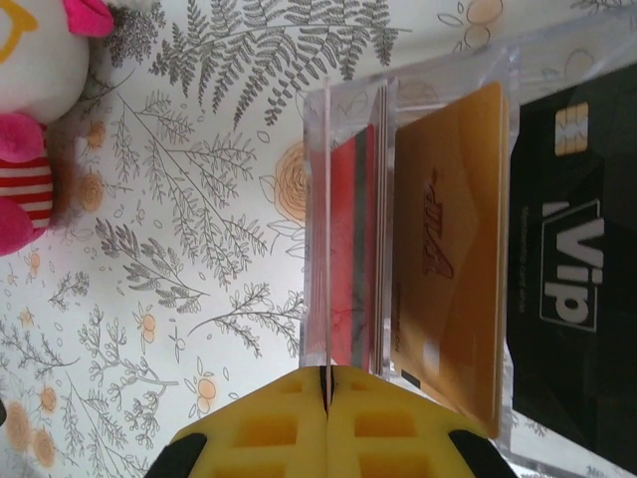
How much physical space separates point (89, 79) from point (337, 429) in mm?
301

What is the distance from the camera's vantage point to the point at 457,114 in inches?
4.21

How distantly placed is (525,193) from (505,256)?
0.02 metres

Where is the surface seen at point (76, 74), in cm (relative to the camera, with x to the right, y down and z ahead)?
(-15.5, -10.4, 24.3)

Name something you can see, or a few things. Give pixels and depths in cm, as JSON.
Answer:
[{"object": "gold card", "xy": [449, 249], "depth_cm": 11.0}, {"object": "black card", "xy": [577, 269], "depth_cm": 9.0}]

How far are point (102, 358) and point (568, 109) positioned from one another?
29.2 centimetres

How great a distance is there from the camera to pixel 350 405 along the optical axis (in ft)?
0.23

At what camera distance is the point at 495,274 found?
9.4 cm

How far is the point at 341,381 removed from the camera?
8.1cm

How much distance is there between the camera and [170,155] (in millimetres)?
231

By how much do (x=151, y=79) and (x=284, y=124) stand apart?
0.352ft

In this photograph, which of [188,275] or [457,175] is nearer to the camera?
[457,175]

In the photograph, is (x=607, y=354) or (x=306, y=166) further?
(x=306, y=166)

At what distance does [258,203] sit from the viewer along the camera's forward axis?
0.656 feet

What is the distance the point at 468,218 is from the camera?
10.4cm

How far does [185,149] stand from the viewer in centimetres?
22.5

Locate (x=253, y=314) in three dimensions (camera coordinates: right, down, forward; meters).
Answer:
(-0.035, 0.039, 0.201)

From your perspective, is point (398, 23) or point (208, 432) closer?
point (208, 432)
